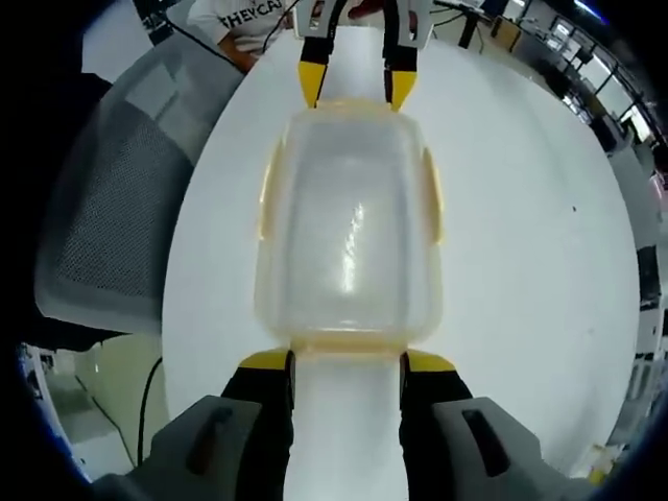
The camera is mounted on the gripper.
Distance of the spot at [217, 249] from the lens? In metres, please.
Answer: Around 0.200 m.
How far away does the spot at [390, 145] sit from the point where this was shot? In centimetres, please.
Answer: Around 22.0 cm.
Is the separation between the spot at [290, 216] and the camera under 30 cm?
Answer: Yes.
